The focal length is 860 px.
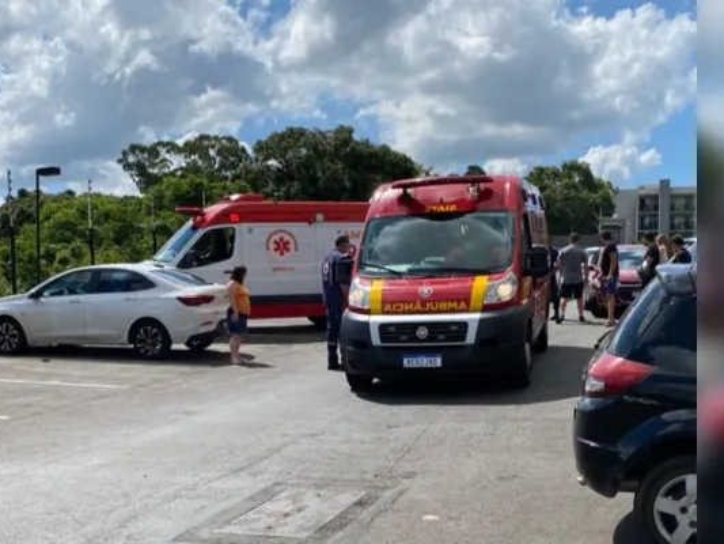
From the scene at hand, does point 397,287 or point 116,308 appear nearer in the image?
point 397,287

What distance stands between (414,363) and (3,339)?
824 cm

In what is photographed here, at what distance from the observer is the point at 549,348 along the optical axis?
13886 millimetres

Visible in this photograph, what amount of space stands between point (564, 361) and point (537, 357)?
57cm

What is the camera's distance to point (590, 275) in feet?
65.6

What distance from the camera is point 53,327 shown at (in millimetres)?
14142

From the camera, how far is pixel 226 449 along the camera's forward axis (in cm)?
751

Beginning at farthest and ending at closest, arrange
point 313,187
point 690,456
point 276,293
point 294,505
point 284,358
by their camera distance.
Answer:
point 313,187
point 276,293
point 284,358
point 294,505
point 690,456

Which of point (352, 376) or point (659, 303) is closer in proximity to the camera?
point (659, 303)

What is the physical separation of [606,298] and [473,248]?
804 cm

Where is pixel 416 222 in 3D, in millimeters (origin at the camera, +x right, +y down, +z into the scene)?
(678, -620, 10783)

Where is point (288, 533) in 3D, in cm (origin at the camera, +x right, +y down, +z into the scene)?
(-45, 160, 525)

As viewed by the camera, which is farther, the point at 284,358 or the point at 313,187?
the point at 313,187

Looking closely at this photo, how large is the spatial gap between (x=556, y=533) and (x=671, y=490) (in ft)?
2.85

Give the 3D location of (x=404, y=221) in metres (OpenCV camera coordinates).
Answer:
(0.53, -0.64, 10.83)

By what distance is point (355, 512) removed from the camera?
5634 mm

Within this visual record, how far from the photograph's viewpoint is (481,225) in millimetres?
10643

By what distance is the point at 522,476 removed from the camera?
6394mm

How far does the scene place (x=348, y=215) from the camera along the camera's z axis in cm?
1805

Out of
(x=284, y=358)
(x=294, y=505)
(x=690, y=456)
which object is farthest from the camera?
(x=284, y=358)

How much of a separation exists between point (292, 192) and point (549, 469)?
45.1 metres

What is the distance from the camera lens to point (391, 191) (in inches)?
444

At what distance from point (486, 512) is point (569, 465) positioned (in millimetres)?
1338
